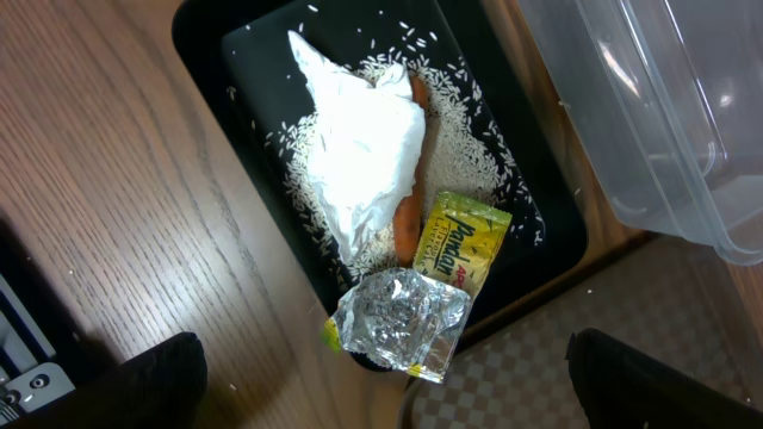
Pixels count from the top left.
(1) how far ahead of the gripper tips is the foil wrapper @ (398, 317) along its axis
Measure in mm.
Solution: Around 131 millimetres to go.
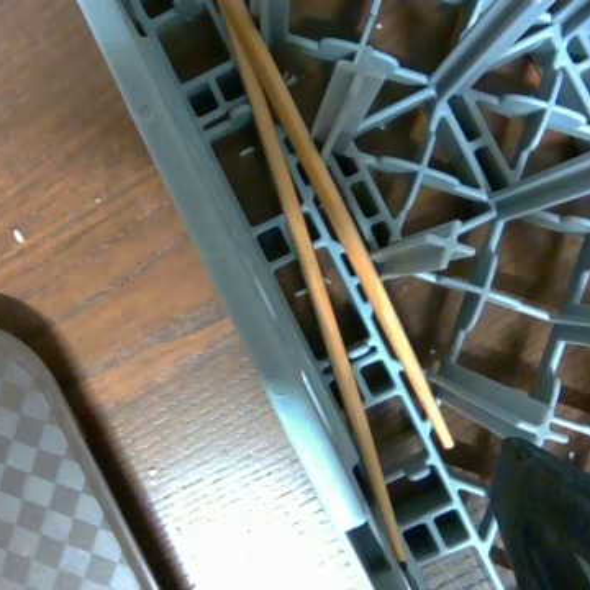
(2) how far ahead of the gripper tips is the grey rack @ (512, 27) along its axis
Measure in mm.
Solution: Around 104 millimetres to go.
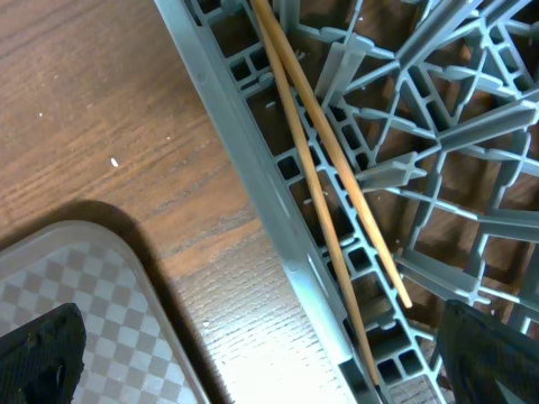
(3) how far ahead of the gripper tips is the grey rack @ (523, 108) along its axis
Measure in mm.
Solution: Around 85 millimetres to go.
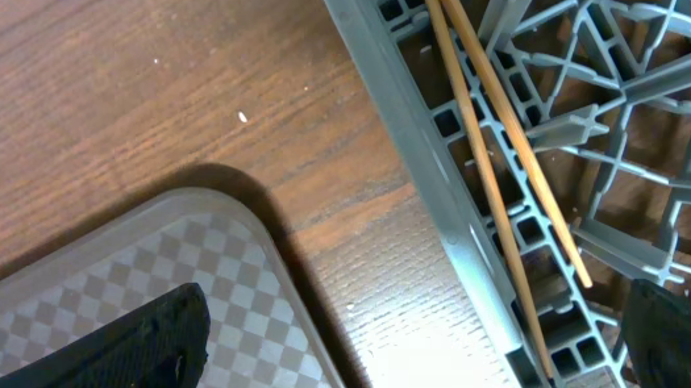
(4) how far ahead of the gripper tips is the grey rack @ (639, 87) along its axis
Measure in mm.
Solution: Around 124 millimetres to go.
